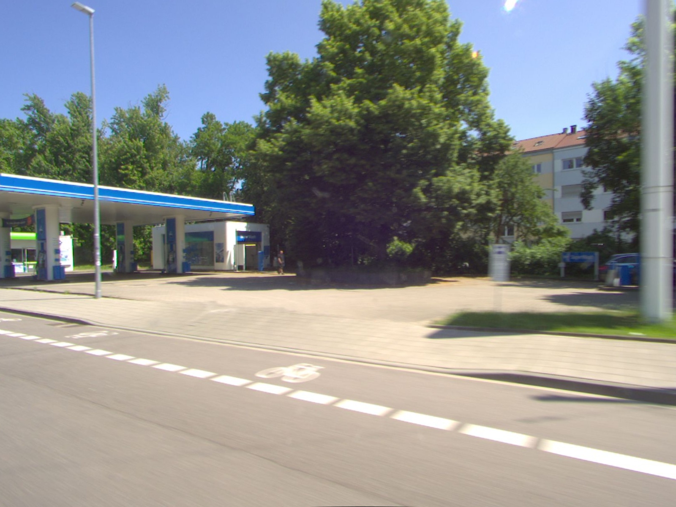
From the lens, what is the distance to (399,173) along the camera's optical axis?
20363mm

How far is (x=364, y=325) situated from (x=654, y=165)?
607 centimetres

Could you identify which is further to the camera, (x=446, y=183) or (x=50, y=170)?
(x=50, y=170)

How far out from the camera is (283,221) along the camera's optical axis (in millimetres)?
41704

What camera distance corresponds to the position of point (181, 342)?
833cm

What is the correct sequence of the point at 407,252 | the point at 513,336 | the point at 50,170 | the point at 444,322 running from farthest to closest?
the point at 50,170 > the point at 407,252 > the point at 444,322 > the point at 513,336

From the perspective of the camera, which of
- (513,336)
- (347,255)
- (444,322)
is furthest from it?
(347,255)

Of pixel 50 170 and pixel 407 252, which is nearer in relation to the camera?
pixel 407 252

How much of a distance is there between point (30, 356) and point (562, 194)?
4759cm

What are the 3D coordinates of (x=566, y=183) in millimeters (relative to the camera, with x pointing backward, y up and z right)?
(-43405, 7191, 24584)

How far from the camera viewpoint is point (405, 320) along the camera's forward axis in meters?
9.46

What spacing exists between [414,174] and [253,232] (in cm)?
2528

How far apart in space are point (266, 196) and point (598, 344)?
37.7 metres

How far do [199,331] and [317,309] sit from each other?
321 cm

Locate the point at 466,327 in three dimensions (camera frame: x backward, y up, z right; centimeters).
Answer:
(-795, -138, 252)

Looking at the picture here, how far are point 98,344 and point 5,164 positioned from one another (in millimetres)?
75942

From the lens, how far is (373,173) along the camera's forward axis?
21.0 meters

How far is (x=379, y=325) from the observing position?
8926mm

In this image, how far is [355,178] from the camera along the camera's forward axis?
2421cm

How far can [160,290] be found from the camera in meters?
19.4

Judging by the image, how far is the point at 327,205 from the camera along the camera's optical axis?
21395 millimetres

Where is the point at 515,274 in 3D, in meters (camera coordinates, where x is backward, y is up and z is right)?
(-27.65, -1.38, 12.11)
